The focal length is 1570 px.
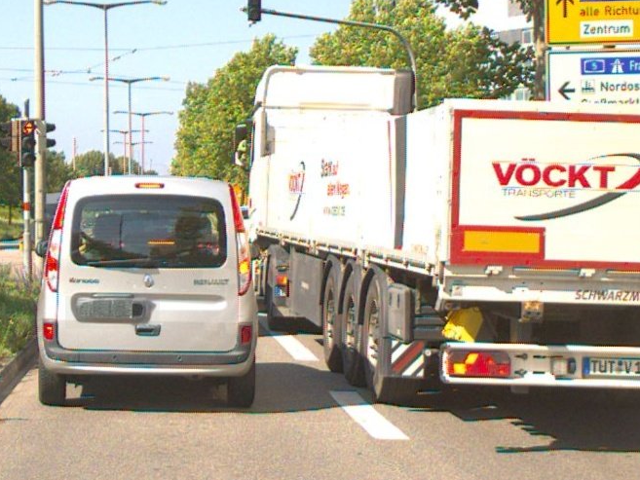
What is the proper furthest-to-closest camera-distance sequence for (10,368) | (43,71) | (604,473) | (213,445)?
(43,71), (10,368), (213,445), (604,473)

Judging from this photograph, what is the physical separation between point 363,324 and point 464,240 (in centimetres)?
409

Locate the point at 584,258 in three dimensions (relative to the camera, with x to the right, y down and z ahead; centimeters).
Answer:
(169, 11, 1036)

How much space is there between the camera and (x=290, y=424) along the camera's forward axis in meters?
11.6

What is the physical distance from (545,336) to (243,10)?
1923 centimetres

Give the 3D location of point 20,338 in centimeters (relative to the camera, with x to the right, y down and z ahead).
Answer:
(-308, 97, 1604)

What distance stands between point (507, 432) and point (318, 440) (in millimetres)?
1427

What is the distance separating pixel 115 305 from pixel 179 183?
1.03m

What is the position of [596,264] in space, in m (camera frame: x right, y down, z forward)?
(1.78, 0.15, 10.41)

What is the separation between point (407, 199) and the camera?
33.8 feet

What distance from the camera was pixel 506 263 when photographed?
1035cm

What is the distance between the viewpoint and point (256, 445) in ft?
34.2

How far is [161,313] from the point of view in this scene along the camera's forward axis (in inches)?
475

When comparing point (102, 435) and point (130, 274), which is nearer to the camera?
point (102, 435)

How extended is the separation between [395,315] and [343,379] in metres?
2.56

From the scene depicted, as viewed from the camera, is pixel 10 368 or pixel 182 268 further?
pixel 10 368

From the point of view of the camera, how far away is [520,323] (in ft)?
44.6

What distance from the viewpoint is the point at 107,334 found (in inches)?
474

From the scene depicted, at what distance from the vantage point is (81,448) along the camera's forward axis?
33.3 ft

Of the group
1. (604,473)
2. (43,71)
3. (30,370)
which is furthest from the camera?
(43,71)

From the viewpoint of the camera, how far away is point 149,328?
12.0 m

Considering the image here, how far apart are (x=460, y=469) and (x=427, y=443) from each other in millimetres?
1017

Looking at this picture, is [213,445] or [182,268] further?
[182,268]
